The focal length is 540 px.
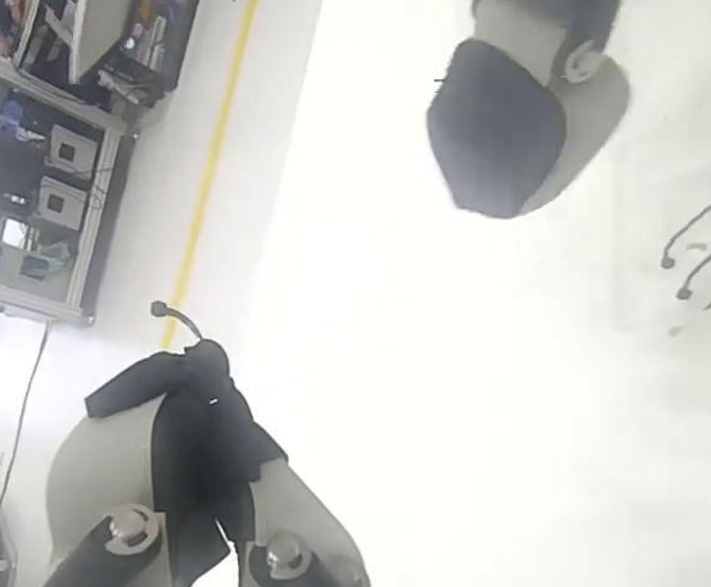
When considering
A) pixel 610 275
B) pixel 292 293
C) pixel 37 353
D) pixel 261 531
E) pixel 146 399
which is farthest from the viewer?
pixel 37 353

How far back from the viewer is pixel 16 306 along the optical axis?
2.891 metres

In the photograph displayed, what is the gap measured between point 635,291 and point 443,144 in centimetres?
18.1

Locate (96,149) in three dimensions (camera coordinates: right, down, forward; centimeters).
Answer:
(-153.3, -84.3, 317.6)

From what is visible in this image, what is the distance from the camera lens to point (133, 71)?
298.5 centimetres

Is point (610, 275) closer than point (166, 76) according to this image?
Yes

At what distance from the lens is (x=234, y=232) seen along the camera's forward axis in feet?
6.904

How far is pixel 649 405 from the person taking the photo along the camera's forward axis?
30.5 cm

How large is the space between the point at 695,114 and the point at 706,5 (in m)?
0.059

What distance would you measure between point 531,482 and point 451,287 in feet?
0.480

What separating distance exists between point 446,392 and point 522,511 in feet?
0.303

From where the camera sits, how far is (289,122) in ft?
6.762

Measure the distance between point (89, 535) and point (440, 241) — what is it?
382 mm

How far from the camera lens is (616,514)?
0.963 ft

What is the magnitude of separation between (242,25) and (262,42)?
0.950ft

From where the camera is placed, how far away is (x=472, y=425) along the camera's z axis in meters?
0.365

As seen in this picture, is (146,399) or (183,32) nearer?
(146,399)

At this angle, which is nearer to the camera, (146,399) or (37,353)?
(146,399)

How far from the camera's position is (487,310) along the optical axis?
0.390 m

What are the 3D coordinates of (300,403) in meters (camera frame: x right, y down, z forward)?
(-0.050, 0.100, 0.485)

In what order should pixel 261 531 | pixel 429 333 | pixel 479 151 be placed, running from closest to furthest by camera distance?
pixel 261 531 → pixel 479 151 → pixel 429 333

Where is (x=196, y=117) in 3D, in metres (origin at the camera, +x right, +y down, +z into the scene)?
(-0.779, -0.811, 2.712)

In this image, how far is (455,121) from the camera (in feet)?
0.636
